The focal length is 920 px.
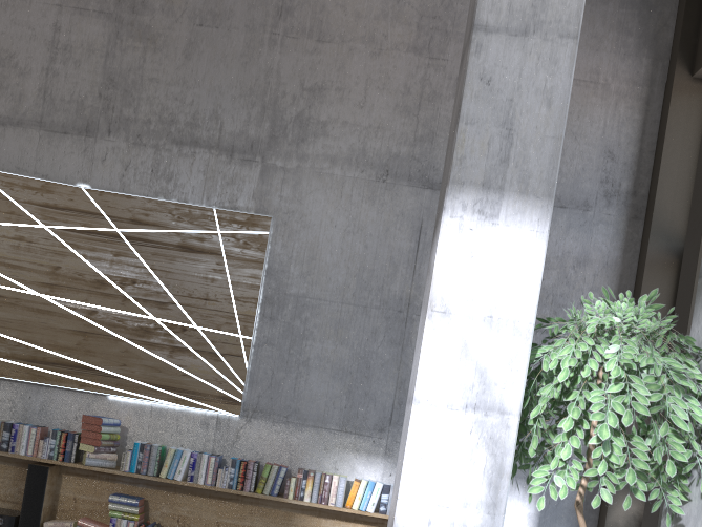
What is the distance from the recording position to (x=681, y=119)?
22.7 feet

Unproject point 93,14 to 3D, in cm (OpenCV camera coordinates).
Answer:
(-197, -189, 727)

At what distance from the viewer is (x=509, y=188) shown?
11.7 feet

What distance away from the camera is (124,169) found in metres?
7.09

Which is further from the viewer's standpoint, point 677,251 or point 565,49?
point 677,251

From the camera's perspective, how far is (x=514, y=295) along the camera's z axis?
350cm

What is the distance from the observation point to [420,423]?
3436 mm

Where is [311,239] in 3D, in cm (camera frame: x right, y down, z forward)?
(-30, -17, 700)

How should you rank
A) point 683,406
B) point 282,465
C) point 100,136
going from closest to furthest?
point 683,406 → point 282,465 → point 100,136

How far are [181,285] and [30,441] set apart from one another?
159 centimetres

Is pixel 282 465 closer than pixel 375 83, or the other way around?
pixel 282 465

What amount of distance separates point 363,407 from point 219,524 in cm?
139

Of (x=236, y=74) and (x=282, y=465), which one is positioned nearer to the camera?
(x=282, y=465)

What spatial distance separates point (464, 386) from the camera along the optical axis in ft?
11.3

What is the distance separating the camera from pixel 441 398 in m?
3.45

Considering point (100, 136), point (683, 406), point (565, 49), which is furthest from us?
point (100, 136)

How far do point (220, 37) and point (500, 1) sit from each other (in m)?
3.95

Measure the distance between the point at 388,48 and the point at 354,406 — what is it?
2706 mm

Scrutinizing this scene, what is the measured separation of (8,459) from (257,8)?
3897 mm

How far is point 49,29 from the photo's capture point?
726 centimetres

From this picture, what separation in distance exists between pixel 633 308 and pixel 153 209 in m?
4.35

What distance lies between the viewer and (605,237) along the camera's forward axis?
22.9ft

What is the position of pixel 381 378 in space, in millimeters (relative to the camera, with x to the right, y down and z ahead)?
(228, 859, 6838)
